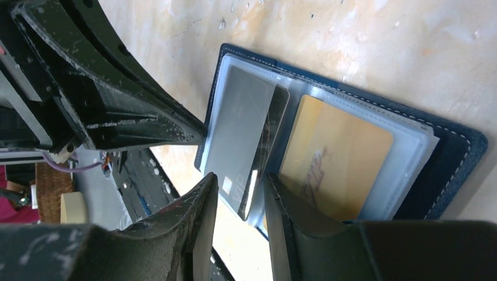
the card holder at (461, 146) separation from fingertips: 10.1cm
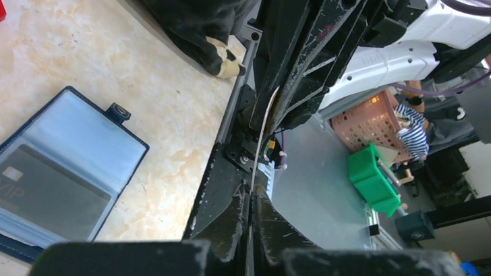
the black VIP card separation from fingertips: 19.4cm
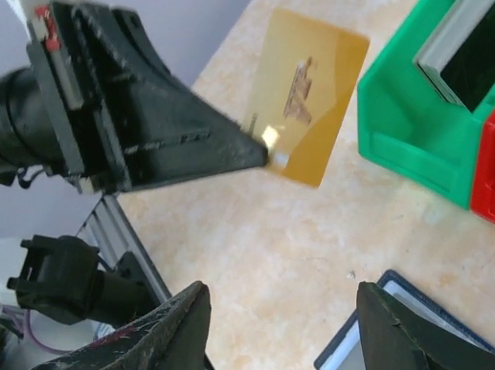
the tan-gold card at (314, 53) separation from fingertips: 13.4cm
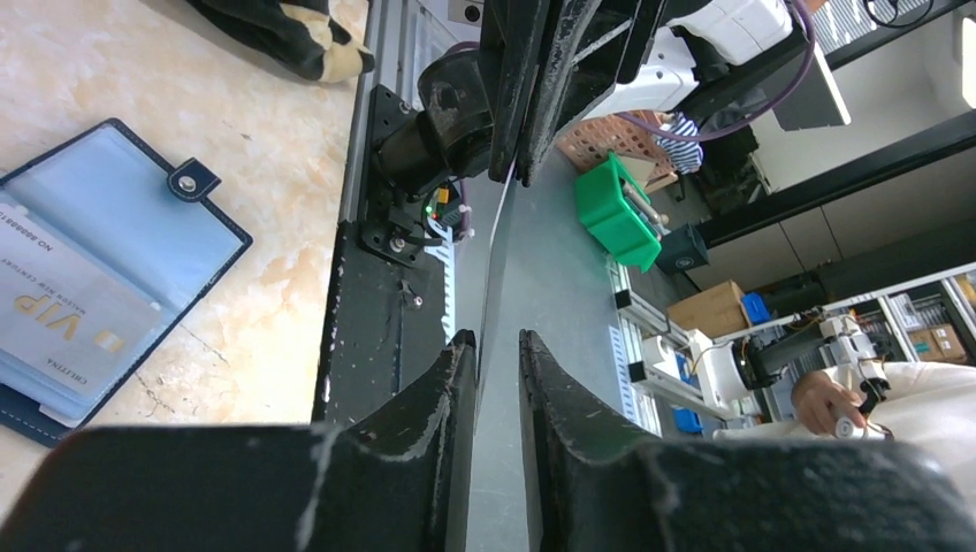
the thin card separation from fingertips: 21.9cm
